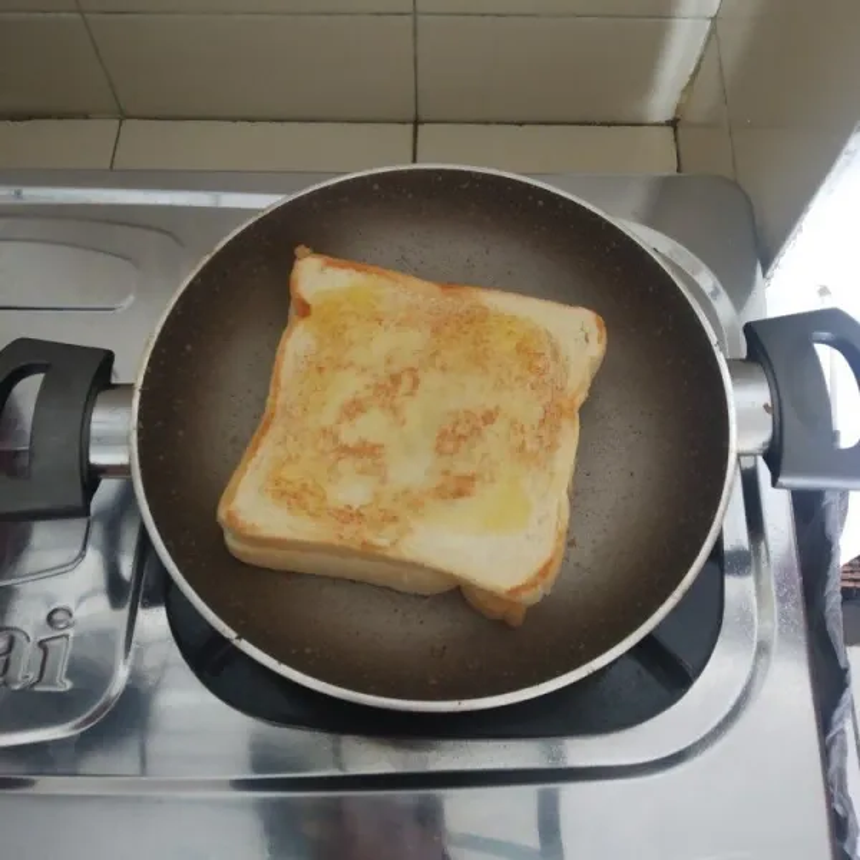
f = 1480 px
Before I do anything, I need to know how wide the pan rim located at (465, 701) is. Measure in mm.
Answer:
203 mm
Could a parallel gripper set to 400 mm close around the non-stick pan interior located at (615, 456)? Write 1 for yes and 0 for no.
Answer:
1
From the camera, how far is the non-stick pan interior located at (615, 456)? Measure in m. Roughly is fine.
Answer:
Depth: 0.57 m.
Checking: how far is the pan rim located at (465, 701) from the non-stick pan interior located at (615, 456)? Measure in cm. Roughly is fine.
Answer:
About 12 cm, straight-line.
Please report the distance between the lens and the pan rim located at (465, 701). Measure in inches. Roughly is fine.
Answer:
Looks like 20 in.
